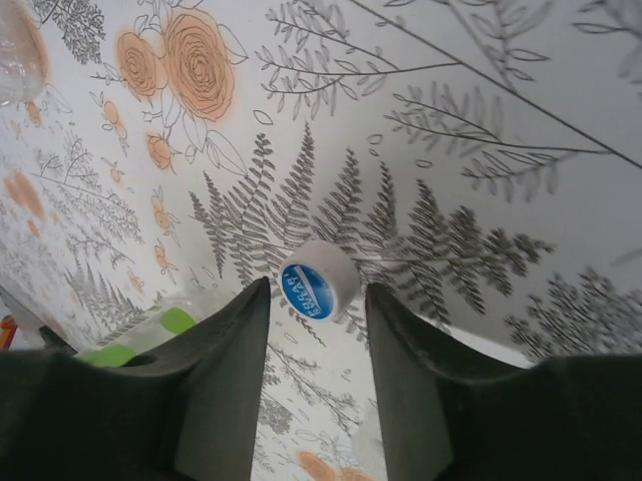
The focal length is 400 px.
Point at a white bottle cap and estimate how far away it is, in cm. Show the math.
Position in the image: (319, 283)
Edges: (293, 254), (346, 307)
Apparent size = sqrt((346 - 293)^2 + (307 - 254)^2) = 75 px
Actual size ≈ 2.7 cm
Distance = focal length * actual size / apparent size = 400 * 2.7 / 75 = 14.4 cm
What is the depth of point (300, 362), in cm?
20.5
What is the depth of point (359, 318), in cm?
16.2
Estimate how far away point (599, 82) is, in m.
0.083
